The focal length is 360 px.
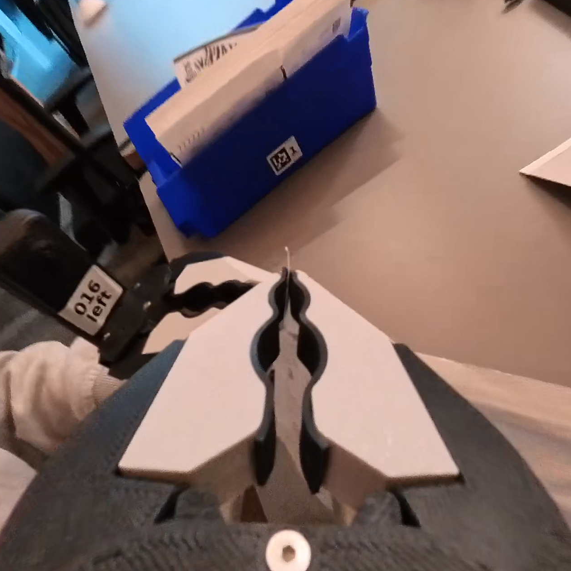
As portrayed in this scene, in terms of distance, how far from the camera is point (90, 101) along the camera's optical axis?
11.396 ft

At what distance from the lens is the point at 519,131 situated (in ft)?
1.13

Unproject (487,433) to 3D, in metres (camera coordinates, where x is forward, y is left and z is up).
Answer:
(0.069, -0.040, -0.029)

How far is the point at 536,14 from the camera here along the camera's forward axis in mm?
414

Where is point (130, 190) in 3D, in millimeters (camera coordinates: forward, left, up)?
(809, 335, 204)

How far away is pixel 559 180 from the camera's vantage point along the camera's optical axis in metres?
0.29

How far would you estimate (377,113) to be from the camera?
45.0 cm

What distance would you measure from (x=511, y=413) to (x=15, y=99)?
0.83 m

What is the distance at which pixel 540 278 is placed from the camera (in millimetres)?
268

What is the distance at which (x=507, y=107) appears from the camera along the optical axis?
0.37m

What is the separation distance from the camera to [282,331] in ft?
0.83

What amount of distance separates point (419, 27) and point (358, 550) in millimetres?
616

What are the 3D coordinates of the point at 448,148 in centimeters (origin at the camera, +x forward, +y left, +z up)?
(37.3, -16.7, 13.8)

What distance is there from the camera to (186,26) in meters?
0.87
